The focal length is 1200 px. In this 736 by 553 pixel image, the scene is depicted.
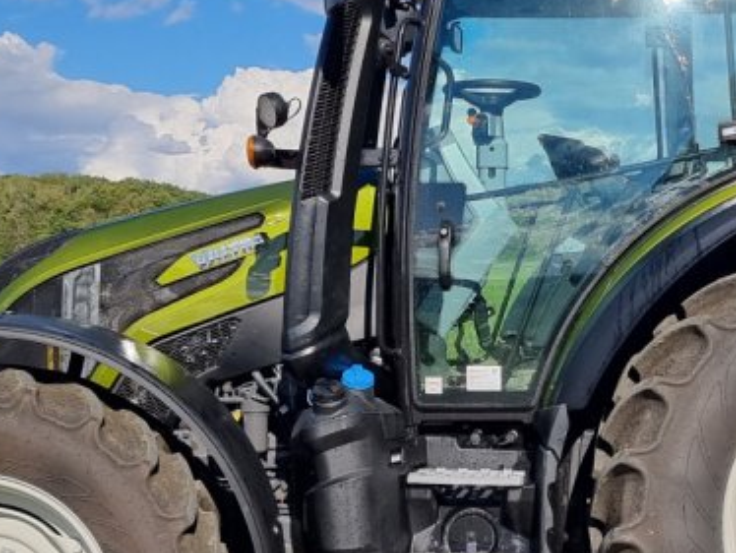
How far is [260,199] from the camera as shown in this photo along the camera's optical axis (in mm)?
3818

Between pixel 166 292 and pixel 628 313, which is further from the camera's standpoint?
pixel 166 292

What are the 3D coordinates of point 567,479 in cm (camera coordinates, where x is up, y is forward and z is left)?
(-52, 305, -51)

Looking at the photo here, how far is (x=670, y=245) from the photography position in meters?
3.01

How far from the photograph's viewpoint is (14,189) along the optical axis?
54335 mm

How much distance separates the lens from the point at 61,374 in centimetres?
341

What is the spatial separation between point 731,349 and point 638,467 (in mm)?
366

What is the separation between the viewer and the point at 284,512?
11.3 feet

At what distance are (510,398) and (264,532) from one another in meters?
0.74

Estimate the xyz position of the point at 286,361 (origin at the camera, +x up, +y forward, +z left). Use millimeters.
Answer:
(-230, 3309, 217)

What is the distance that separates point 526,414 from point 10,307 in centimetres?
163

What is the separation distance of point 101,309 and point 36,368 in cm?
42

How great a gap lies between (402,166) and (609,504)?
1097mm

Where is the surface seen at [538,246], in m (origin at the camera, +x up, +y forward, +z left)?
(0.08, 3.27, -0.47)

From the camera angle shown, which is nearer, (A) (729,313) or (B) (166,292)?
(A) (729,313)

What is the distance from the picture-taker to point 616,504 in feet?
9.26

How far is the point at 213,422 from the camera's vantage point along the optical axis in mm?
3131

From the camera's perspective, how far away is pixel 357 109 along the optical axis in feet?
10.9

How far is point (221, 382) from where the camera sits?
3.72 meters

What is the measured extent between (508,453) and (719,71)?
1.19 meters

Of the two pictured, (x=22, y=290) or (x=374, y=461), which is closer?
(x=374, y=461)
